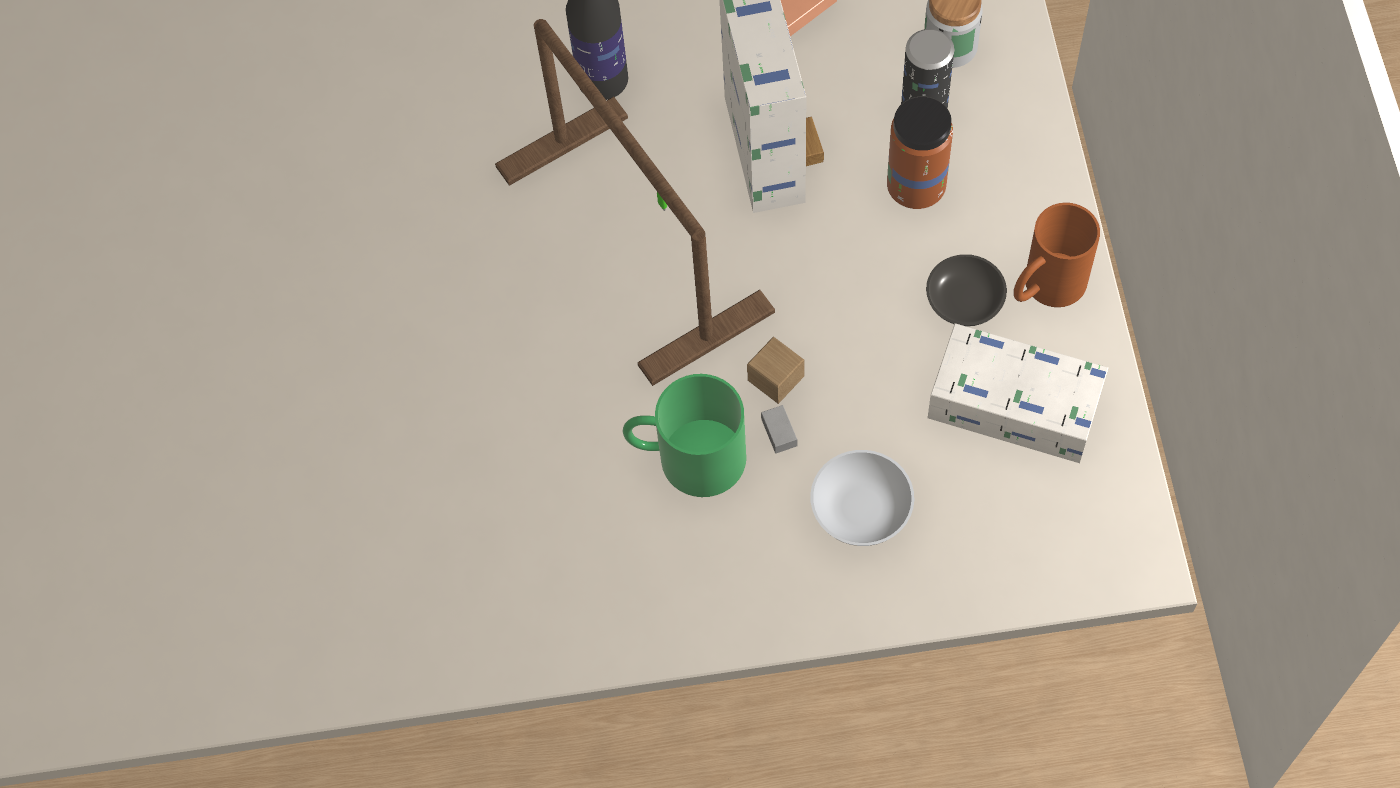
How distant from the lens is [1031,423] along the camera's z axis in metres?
2.242

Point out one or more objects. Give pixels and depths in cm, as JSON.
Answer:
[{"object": "box", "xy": [764, 101], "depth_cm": 223.7}, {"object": "bowl", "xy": [862, 497], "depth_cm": 227.5}]

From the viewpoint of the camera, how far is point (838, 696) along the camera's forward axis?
10.121 ft

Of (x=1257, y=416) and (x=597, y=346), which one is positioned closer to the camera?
(x=597, y=346)

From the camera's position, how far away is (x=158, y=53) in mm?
2557

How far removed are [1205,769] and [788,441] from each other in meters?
1.064

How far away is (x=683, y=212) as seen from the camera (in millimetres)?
2157

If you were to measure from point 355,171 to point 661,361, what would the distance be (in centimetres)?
43.6

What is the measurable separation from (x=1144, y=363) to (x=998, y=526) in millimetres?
1092

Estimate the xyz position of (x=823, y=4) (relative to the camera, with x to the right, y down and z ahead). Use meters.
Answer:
(0.145, -0.456, 2.530)

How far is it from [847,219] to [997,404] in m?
0.304

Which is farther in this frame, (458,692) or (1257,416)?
(1257,416)

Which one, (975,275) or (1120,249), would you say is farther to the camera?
(1120,249)

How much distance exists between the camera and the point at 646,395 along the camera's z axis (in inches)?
92.12

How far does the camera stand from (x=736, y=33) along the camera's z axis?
7.464 feet

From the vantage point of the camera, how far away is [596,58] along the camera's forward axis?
242.7 centimetres

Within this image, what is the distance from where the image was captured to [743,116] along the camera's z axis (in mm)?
2318

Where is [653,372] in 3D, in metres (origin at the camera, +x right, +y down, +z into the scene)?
(-0.050, -0.023, 2.338)
